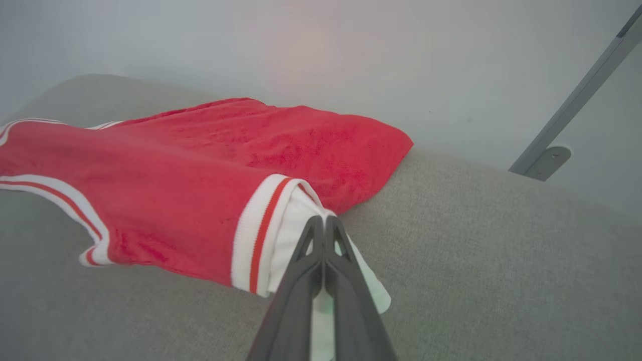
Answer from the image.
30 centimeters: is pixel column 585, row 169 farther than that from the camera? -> yes
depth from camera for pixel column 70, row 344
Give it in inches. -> About 8.4 inches.
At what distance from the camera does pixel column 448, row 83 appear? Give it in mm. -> 379 millimeters from the camera.
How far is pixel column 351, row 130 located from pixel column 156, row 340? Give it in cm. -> Approximately 30.4 centimeters.
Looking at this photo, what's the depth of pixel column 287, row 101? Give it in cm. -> Depth: 50.2 centimeters.
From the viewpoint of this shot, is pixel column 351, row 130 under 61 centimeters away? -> yes
